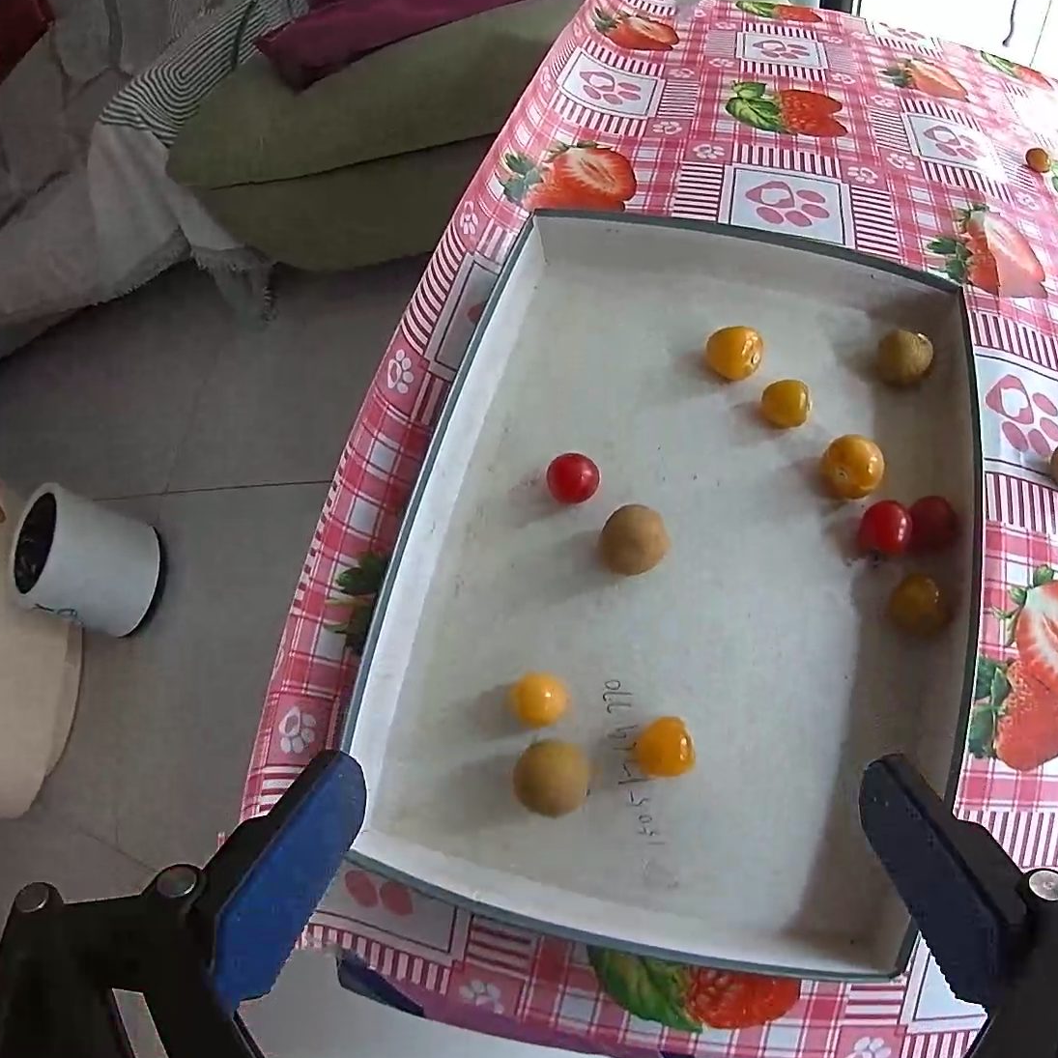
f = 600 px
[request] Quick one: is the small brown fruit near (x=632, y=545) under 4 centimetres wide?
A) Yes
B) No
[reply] A
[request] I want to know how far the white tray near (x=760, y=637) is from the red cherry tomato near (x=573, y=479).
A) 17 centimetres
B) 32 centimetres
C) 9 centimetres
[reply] C
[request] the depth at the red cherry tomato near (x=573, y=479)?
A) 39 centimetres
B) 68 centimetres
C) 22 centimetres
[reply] C
